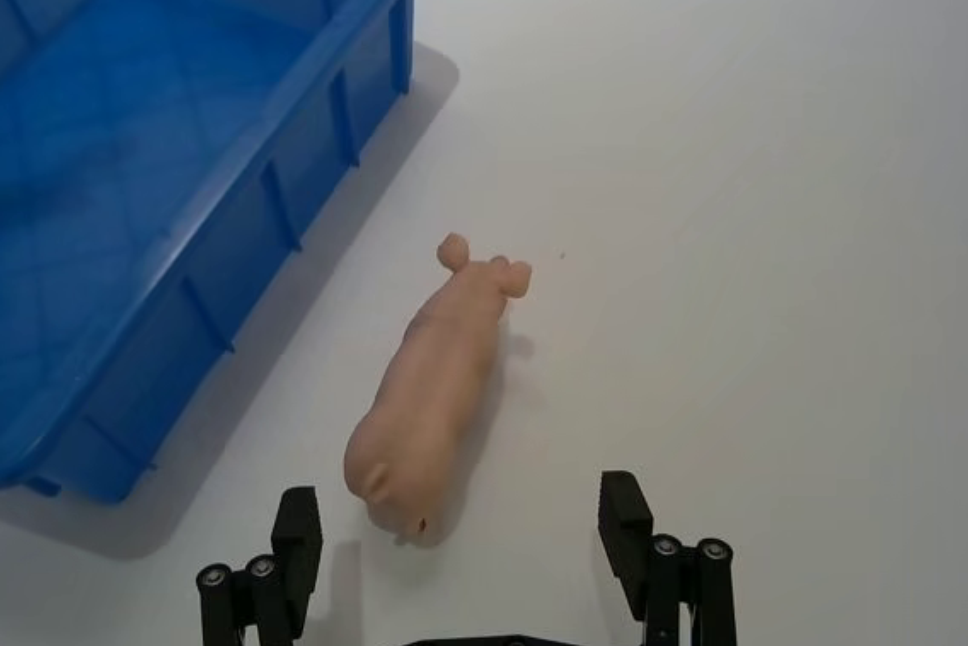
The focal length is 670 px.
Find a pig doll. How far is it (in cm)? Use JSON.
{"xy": [403, 447], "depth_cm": 17.8}
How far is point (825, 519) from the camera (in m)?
0.221
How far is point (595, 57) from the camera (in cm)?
31.9
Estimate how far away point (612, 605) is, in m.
0.207
